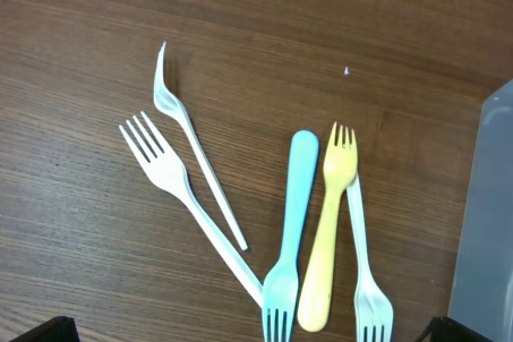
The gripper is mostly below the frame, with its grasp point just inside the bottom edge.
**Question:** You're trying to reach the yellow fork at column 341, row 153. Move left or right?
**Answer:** right

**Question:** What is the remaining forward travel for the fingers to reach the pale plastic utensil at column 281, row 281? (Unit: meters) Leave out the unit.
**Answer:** 0.139

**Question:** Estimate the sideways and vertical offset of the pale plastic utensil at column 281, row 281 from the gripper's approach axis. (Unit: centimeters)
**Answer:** right: 1.9 / down: 9.1

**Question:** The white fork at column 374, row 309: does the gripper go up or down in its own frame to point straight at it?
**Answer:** down

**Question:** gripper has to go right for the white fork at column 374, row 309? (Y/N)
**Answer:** Y

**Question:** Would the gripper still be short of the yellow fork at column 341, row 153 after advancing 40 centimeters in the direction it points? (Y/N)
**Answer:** N

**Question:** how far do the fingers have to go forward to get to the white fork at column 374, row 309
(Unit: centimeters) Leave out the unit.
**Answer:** 13.2

